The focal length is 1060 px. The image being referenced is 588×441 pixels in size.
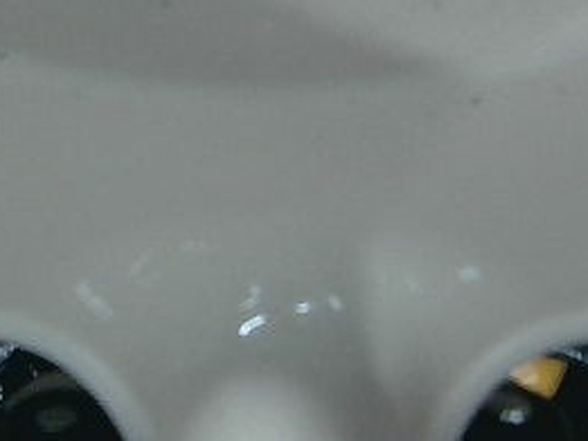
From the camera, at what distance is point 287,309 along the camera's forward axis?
0.434ft

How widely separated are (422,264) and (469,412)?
0.93 inches

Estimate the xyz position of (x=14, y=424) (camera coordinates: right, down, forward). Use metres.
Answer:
(-0.028, 0.020, 0.105)

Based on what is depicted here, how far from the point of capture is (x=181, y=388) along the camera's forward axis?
12.0 centimetres

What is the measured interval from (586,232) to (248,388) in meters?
0.048

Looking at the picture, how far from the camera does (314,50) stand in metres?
0.165

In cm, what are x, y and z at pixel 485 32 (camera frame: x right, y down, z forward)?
(3.0, -2.9, 16.6)

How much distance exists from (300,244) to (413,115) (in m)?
0.031

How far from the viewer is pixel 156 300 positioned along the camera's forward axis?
0.132m

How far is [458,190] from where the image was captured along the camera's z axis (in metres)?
0.146

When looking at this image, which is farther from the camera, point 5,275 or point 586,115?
point 586,115

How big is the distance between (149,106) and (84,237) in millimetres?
29

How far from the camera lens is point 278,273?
137 mm

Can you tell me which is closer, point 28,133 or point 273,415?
point 273,415

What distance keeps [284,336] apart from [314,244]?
1.6 cm

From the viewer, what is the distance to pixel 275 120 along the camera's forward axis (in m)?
0.160

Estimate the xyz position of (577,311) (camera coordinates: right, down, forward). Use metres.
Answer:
(0.032, 0.010, 0.128)

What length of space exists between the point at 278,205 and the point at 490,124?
35mm

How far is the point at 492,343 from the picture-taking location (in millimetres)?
124

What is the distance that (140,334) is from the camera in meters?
0.127

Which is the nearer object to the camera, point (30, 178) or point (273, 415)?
point (273, 415)
